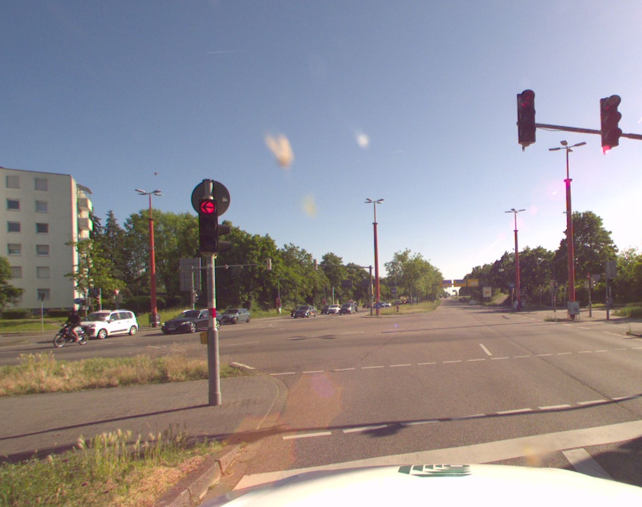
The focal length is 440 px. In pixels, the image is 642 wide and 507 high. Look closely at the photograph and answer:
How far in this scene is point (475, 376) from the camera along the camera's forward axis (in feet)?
26.9

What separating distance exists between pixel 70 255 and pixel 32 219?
577 cm

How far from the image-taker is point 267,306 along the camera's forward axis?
8147cm

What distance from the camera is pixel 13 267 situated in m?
65.2

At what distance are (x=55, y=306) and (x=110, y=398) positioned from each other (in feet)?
211

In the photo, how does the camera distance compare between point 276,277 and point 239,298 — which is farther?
point 276,277

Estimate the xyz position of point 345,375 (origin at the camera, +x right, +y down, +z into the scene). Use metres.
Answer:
(0.58, 2.60, 9.38)

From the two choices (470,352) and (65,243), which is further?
(65,243)

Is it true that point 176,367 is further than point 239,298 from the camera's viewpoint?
No

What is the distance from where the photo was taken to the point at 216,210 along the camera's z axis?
7.42m

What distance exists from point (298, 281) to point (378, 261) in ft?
110

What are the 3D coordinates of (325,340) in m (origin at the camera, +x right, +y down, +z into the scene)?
(0.33, 3.53, 17.98)

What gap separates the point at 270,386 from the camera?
340 inches

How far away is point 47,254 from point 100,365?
61.7m

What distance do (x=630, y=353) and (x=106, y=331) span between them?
92.5 feet

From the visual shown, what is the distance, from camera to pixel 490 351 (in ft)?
39.9

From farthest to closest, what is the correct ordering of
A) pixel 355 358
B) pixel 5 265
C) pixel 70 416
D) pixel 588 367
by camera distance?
pixel 5 265 → pixel 355 358 → pixel 588 367 → pixel 70 416

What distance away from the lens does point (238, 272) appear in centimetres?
6863

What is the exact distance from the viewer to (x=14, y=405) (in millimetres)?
8670

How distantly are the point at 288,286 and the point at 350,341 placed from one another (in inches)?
2431

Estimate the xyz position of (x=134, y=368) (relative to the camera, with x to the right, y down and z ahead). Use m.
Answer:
(-3.92, 2.55, 10.70)

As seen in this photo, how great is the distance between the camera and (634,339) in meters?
13.4

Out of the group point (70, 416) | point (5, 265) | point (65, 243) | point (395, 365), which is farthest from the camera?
point (65, 243)
